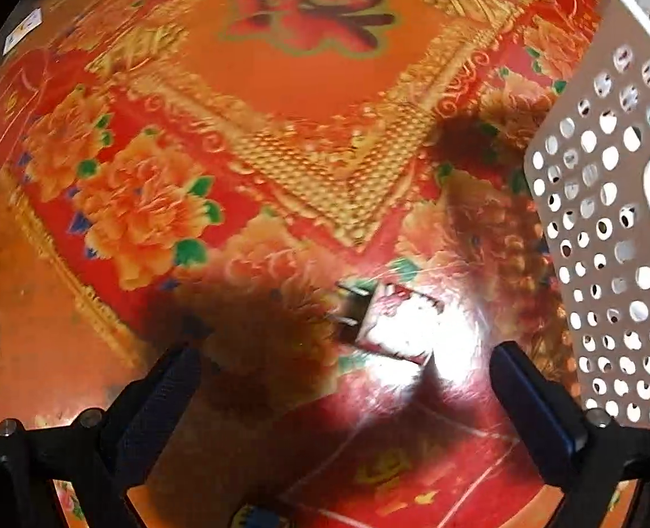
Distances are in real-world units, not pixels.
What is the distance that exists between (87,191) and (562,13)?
0.44m

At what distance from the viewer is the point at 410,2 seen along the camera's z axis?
0.21 m

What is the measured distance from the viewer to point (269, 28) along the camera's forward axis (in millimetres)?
206

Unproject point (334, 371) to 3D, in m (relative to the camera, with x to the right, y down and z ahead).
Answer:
(0.004, 0.051, 0.159)

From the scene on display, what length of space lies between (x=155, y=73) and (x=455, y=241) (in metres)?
0.23

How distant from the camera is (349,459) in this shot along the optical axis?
0.15 metres

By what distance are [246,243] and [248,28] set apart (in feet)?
0.54

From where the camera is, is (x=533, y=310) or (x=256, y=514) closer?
(x=256, y=514)

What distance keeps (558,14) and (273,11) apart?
27.2cm

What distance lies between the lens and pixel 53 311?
165 mm

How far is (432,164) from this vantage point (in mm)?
179

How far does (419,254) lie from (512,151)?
3.58 inches

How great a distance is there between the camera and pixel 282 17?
208 mm

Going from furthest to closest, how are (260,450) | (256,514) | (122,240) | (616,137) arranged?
(122,240) → (260,450) → (256,514) → (616,137)

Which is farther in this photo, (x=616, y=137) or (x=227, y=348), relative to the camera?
(x=227, y=348)

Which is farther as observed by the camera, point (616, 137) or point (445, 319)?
point (445, 319)

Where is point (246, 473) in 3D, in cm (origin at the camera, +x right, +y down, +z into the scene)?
(-4.0, 10.5, 14.8)

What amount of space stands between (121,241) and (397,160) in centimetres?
16.1

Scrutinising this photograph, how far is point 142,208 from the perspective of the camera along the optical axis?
0.18 metres

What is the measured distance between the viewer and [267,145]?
0.604ft

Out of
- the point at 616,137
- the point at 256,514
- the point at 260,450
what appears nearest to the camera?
the point at 616,137

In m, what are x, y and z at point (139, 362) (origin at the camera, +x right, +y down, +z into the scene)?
(-0.098, 0.053, 0.160)

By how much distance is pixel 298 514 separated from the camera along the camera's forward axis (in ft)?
0.47
